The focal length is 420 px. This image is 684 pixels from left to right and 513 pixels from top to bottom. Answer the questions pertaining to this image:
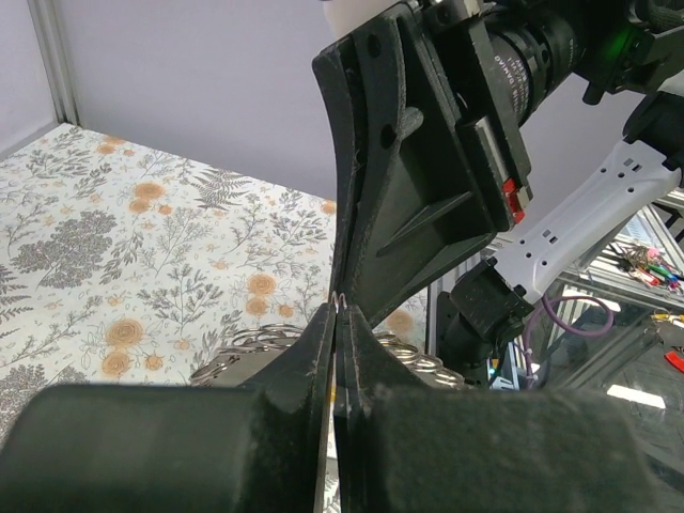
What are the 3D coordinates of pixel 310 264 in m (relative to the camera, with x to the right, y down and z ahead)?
(-0.052, 0.004, 0.639)

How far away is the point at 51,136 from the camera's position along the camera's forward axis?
0.72 m

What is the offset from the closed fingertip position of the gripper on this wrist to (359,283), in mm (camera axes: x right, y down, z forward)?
(10, -10, 14)

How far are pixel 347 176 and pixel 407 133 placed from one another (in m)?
0.03

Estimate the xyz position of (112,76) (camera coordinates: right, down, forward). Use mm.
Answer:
(-416, -333, 736)

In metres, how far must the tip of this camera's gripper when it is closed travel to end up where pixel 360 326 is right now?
0.03

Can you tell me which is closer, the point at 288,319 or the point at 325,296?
the point at 288,319

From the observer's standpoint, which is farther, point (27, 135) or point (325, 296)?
point (27, 135)

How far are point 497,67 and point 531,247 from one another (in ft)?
1.11

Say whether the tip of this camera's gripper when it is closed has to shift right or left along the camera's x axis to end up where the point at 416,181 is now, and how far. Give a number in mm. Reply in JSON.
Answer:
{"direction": "right", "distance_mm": 34}

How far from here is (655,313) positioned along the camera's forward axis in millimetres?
749

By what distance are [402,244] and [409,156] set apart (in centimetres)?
3.6

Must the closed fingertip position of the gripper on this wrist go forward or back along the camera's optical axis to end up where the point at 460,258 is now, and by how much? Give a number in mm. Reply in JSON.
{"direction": "forward", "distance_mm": 30}

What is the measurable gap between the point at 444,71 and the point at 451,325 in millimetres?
431

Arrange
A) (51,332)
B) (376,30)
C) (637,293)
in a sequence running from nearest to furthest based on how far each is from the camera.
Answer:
(376,30) < (51,332) < (637,293)

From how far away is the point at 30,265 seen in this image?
523 mm

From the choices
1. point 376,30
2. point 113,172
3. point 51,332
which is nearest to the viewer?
point 376,30

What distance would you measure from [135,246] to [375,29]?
1.763ft

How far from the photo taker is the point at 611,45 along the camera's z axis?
0.713 feet

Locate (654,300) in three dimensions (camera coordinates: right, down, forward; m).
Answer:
(0.587, 0.073, 0.778)

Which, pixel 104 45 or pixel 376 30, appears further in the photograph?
pixel 104 45

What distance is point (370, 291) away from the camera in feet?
0.55

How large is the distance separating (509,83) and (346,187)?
3.23 inches

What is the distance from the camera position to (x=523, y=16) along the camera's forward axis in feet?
0.63

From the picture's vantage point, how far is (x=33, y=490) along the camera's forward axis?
29mm

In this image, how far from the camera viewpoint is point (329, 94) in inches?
6.97

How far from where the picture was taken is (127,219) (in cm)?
61.9
